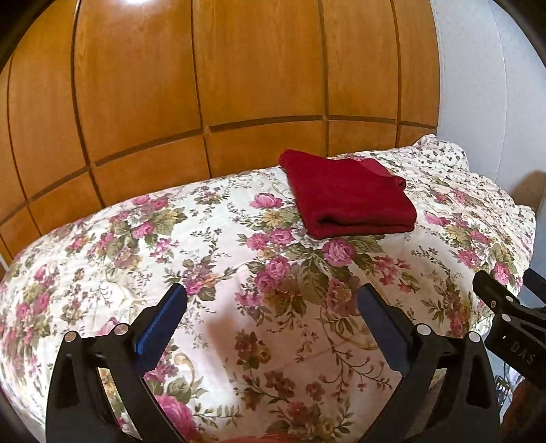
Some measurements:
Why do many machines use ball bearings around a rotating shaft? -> Ball bearings reduce friction so that the shaft can turn smoothly with less wear.
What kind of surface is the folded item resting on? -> A bed with a floral cover
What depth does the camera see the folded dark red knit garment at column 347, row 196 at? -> 32.5 cm.
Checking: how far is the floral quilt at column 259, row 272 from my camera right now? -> 26.8 cm.
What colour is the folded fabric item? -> The folded fabric is dark red.
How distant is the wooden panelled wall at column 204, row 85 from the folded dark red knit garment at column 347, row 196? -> 47.7 cm.
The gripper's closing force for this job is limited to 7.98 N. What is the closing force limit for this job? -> 7.98 N
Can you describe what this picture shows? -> Black gripper fingers reach in over a bed with a pink-flowered quilt, where a dark red piece of clothing or cloth lies folded in front of brown wooden panels.
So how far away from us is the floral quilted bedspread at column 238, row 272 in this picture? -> 27.0 cm.
